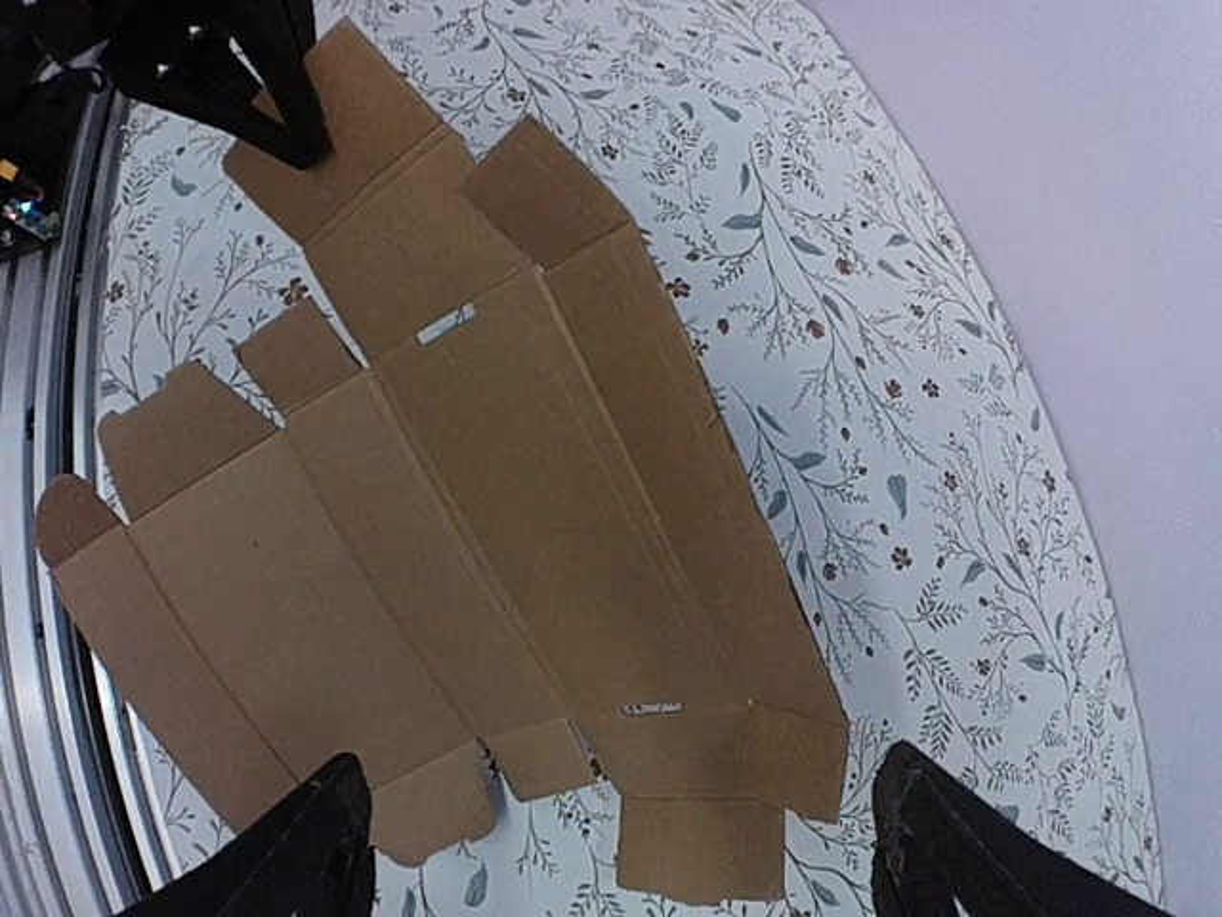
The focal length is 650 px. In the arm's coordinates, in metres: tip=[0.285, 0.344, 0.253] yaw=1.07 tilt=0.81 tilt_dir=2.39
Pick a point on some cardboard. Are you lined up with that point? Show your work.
Cardboard: pixel (499, 539)
Where the gripper would land if it went straight down: (506, 718)
Error right in the picture ≈ -0.009 m
Error up in the picture ≈ 0.073 m
Picture right, in the arm's axes = (cos(yaw), sin(yaw)) = (cos(1.07), sin(1.07)) = (0.480, 0.877)
Picture up, in the arm's axes = (-sin(yaw), cos(yaw)) = (-0.877, 0.480)
Move = error right × picture right + error up × picture up = -0.009 × (0.480, 0.877) + 0.073 × (-0.877, 0.480) = (-0.068, 0.027) m
Goal = tip + move = (0.285, 0.344) + (-0.068, 0.027) = (0.217, 0.371) m
Distance to move = √((-0.068)² + 0.027²) = 0.073 m
Lined up (within 0.02 m)? 0.073 ≥ 0.02, so no
